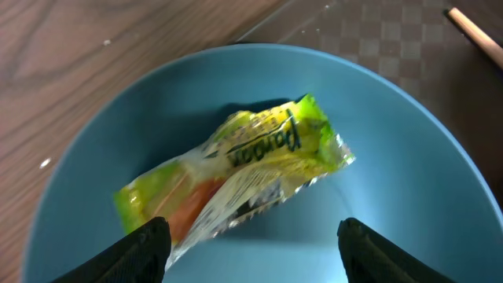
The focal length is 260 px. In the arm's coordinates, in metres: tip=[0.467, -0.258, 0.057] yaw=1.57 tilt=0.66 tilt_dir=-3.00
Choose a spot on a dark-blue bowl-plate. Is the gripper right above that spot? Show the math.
Dark-blue bowl-plate: pixel (413, 189)
Going straight down, the gripper lands at: (262, 218)
Gap right in the picture ≈ 0.076 m
Gap up in the picture ≈ 0.017 m
Picture right, in the arm's axes = (cos(yaw), sin(yaw)) = (cos(1.57), sin(1.57)) = (0.001, 1.000)
Picture up, in the arm's axes = (-sin(yaw), cos(yaw)) = (-1.000, 0.001)
Move = gap right × picture right + gap up × picture up = 0.076 × (0.001, 1.000) + 0.017 × (-1.000, 0.001) = (-0.017, 0.076) m
Goal = tip + move = (0.467, -0.258) + (-0.017, 0.076) = (0.450, -0.182) m
Length of the move = √((-0.017)² + 0.076²) = 0.078 m
Lined up (within 0.02 m)? 0.078 ≥ 0.02, so no
